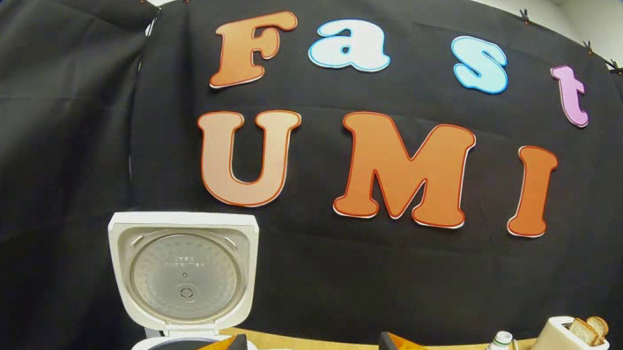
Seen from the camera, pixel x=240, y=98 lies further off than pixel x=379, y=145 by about one hundred eight millimetres.
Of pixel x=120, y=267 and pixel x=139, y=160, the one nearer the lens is pixel x=120, y=267.
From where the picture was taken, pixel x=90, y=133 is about six hundred fifty-eight millimetres away.
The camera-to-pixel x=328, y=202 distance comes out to seven hundred twenty-eight millimetres.
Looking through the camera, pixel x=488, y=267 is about six hundred twelve millimetres away.
